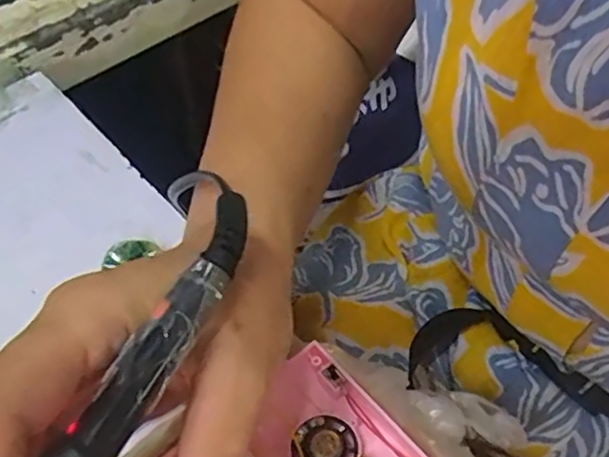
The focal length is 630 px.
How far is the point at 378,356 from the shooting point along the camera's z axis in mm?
385

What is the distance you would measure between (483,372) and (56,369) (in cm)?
27.1

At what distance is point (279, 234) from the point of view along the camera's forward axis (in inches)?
9.74

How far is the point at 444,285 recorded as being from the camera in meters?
0.381

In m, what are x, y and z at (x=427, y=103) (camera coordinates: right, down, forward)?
(0.053, -0.052, 0.274)

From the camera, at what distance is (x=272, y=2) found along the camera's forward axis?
35.7 centimetres

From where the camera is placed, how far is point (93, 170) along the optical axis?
0.401 meters

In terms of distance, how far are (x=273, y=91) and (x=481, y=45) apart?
10.8 cm

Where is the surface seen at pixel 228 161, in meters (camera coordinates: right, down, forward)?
(-0.032, -0.027, 0.272)

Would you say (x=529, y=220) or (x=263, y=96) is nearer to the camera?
(x=529, y=220)

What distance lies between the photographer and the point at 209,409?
0.181 metres

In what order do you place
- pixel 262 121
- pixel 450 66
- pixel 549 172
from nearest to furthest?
pixel 549 172
pixel 450 66
pixel 262 121

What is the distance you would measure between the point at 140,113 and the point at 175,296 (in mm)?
621

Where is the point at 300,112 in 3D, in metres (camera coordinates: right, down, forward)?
(-0.001, -0.053, 0.307)

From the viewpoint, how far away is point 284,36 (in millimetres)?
336

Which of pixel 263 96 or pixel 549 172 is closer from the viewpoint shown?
pixel 549 172

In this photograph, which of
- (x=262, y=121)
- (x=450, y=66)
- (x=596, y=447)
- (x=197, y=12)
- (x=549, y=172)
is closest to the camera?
(x=549, y=172)

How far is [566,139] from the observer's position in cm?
22.1

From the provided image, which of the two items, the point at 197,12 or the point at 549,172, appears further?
the point at 197,12

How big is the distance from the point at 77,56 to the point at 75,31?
16mm

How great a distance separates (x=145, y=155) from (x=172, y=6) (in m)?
0.320

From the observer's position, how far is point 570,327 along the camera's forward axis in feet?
1.002

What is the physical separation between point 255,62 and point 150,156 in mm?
495
